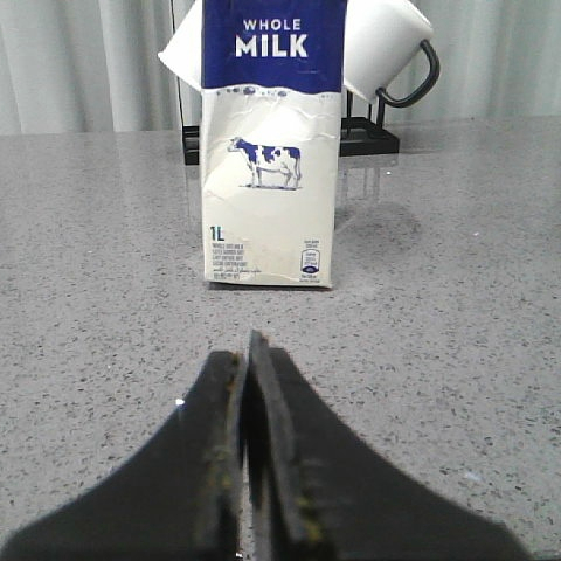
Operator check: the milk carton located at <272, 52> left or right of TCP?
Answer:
Right
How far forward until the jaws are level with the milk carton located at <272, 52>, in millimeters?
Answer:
200 mm
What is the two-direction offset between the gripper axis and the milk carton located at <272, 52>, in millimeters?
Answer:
Right by 17 mm, up by 67 mm
